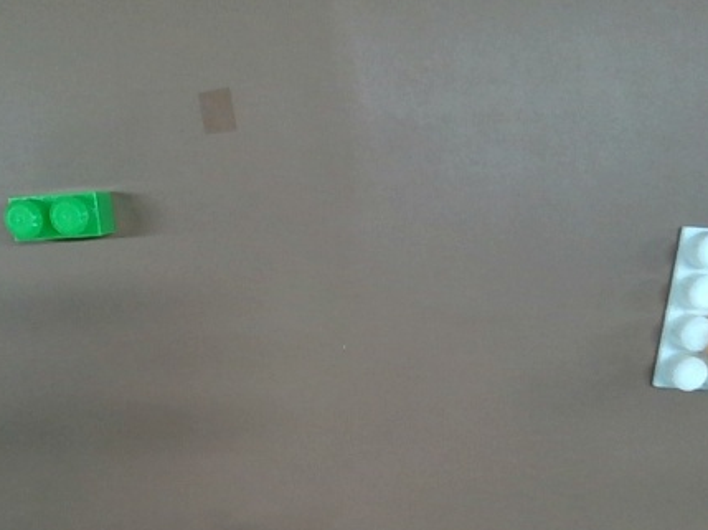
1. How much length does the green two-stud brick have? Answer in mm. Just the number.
73
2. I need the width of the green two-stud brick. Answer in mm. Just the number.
29
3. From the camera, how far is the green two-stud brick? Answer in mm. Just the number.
433
